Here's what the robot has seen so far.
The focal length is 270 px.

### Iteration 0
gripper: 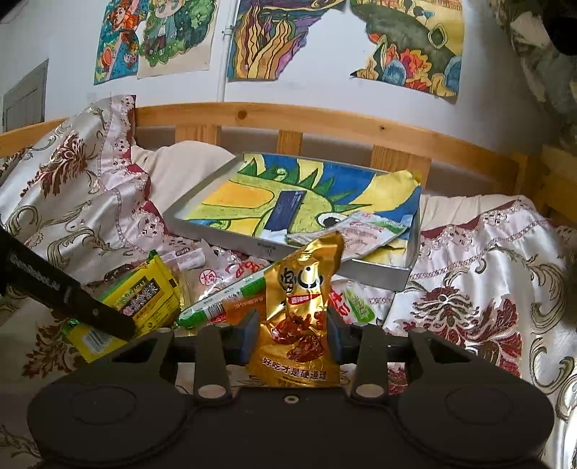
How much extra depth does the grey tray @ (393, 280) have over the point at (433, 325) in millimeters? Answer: 64mm, approximately.
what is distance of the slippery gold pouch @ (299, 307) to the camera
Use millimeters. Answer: The slippery gold pouch @ (299, 307) sits about 140mm away.
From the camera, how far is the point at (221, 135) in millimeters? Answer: It's 547mm away.

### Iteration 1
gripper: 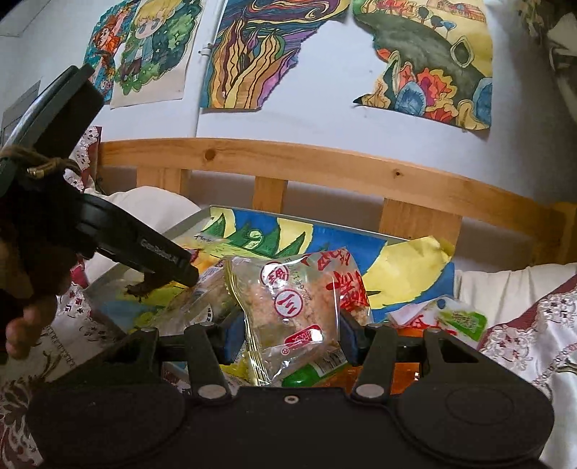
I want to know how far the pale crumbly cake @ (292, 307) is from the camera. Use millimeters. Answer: I'd estimate 139mm.
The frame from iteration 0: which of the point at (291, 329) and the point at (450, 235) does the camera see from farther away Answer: That would be the point at (450, 235).
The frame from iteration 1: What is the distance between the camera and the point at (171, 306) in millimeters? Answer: Estimated at 205mm.
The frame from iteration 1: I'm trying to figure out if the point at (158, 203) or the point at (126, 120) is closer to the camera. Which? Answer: The point at (158, 203) is nearer the lens.
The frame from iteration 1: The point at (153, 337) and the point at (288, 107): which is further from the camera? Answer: I think the point at (288, 107).
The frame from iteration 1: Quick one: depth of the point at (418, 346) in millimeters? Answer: About 84mm from the camera.
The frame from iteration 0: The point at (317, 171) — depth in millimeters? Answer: Depth: 494mm.
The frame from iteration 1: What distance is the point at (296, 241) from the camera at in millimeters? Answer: Maybe 361mm.
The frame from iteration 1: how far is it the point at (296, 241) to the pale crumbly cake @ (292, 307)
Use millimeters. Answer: Best guess: 226mm.
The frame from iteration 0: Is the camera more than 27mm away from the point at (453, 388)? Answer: Yep
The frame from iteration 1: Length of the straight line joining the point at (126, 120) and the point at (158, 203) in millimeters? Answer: 317mm
